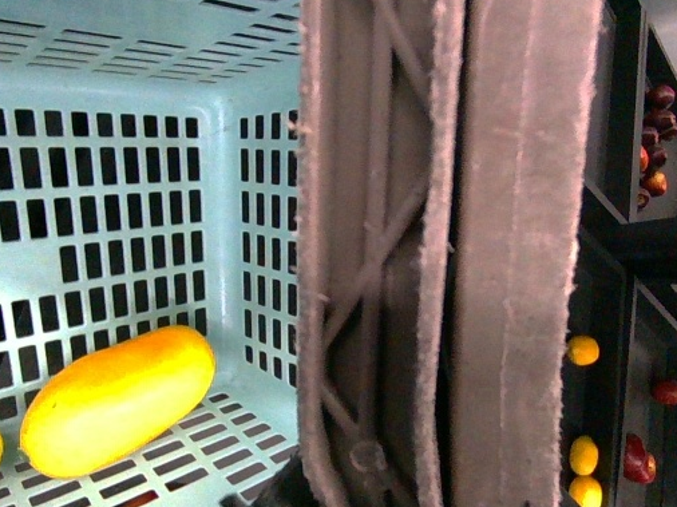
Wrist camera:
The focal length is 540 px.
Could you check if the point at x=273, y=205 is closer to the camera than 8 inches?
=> No
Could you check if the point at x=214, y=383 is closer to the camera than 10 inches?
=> No
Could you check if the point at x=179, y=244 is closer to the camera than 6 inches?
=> No
